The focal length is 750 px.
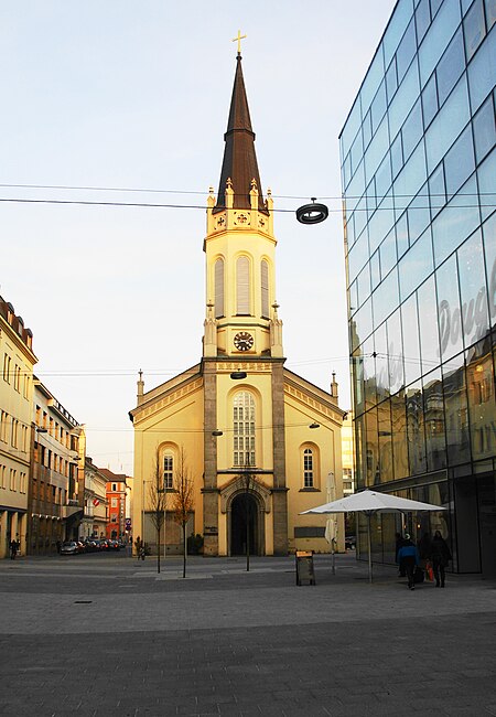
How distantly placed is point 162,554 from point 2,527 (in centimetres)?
1113

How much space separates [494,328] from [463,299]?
2.19 metres

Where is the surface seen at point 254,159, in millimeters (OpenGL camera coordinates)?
(492, 16159, -60594)

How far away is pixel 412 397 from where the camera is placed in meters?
26.6

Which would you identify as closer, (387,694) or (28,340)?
(387,694)

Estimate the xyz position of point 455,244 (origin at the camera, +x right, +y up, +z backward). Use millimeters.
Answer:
(6201, 3405, -22266)

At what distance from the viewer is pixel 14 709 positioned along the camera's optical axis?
24.1 ft

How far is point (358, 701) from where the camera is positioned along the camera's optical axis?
293 inches

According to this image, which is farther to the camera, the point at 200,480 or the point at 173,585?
the point at 200,480

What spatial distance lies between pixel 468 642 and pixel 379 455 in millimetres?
20356

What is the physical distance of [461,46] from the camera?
21922mm

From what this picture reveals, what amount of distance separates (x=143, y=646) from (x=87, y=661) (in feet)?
4.25

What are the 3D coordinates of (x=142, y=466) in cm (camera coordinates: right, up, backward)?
(-775, -791, -5494)

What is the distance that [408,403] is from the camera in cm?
2705

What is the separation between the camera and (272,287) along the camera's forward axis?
57656 mm

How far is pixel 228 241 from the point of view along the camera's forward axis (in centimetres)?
5706

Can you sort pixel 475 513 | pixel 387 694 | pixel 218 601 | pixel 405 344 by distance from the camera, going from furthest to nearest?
pixel 405 344 > pixel 475 513 > pixel 218 601 > pixel 387 694

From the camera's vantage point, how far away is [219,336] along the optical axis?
5588 centimetres

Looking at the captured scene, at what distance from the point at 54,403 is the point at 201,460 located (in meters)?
22.2

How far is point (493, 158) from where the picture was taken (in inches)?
775

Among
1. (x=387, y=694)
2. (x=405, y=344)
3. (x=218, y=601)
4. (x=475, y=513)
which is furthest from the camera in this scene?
(x=405, y=344)

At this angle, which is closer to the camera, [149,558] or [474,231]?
[474,231]

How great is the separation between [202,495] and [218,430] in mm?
4993
